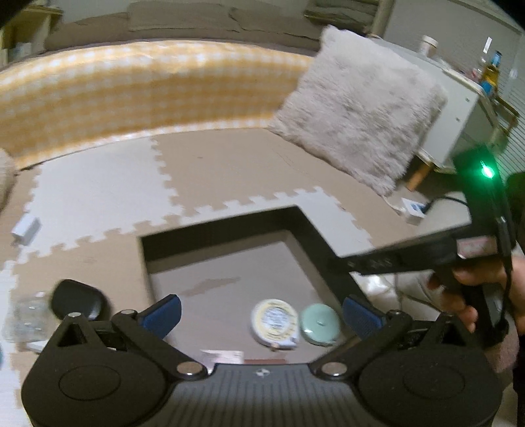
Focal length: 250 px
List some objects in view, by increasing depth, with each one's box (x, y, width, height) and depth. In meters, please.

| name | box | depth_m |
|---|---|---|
| white round tape measure | [251, 299, 48, 50] | 0.251 |
| black open box | [141, 206, 223, 157] | 0.302 |
| fluffy white pillow | [269, 27, 178, 168] | 0.461 |
| white power adapter | [401, 198, 25, 27] | 0.478 |
| brown cushion | [241, 30, 79, 22] | 1.324 |

